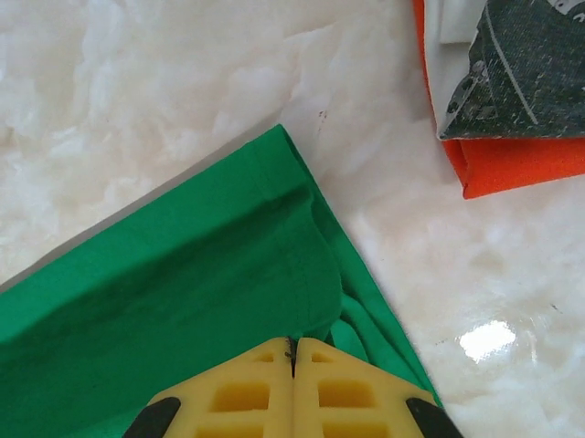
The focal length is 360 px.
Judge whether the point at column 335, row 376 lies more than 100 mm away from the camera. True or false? False.
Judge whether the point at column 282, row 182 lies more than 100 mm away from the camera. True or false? True.
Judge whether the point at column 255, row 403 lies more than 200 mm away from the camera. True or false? False.
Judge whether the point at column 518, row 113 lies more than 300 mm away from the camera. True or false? False.
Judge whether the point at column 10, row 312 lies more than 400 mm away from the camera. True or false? False.
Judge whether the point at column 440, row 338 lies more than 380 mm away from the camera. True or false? False.
